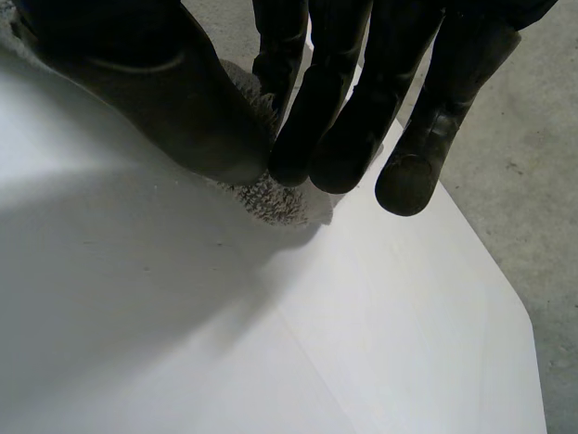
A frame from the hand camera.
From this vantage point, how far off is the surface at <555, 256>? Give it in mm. approximately 596 mm
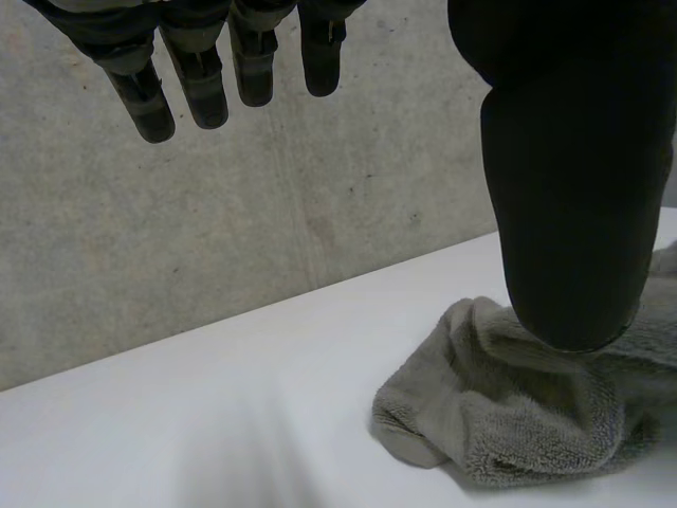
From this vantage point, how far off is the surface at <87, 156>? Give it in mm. approximately 566 mm
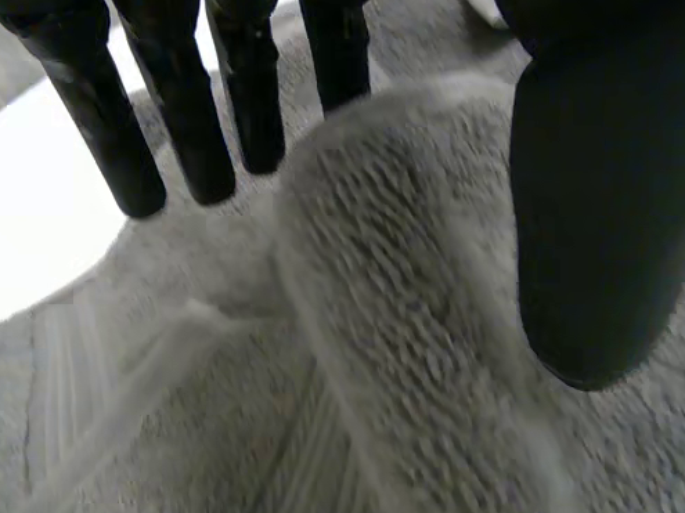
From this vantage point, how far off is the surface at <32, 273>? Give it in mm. approximately 341 mm
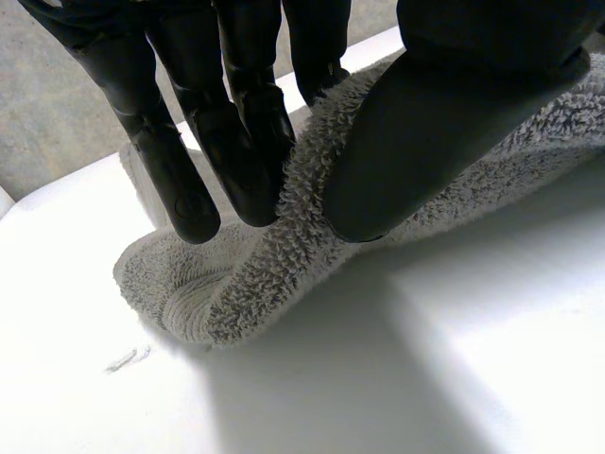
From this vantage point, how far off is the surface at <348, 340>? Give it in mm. approximately 157 mm
